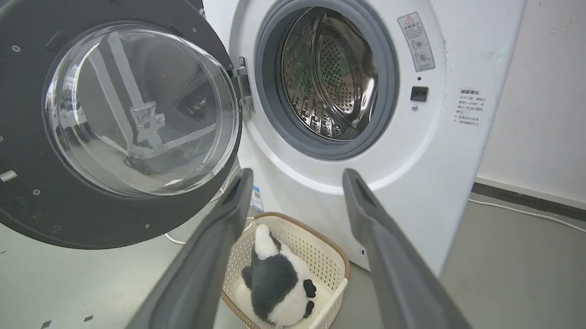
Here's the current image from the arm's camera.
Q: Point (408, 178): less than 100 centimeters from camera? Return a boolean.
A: True
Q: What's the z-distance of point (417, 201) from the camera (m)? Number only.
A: 0.399
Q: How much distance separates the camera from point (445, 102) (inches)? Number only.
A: 12.1
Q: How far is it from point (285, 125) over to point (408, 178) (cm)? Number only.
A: 32.0
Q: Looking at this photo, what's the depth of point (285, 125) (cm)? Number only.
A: 58.7
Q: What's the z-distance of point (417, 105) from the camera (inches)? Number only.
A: 13.7
